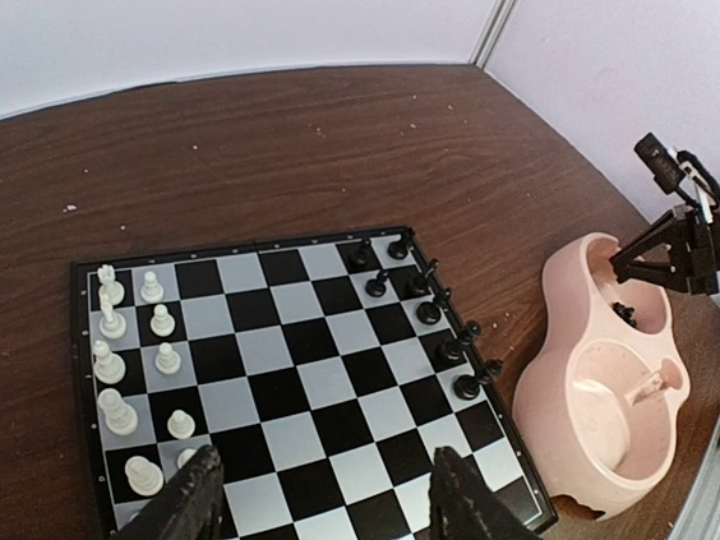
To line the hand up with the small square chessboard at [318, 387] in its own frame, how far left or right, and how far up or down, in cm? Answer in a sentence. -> It's 0.6 cm to the left and 10.4 cm down.
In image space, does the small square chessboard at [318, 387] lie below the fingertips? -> Nope.
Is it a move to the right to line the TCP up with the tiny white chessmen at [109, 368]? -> Nope.
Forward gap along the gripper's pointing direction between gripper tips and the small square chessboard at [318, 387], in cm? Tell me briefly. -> 14.1 cm in the pointing direction.
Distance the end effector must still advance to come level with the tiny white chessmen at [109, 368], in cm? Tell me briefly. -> 11.2 cm forward.
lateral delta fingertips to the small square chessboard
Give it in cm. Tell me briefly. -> 0.6 cm to the left, more or less.
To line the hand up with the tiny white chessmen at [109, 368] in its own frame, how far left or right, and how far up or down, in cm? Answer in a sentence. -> To center the tiny white chessmen at [109, 368] on the tool axis, the gripper moves 12.9 cm to the left and 7.2 cm down.
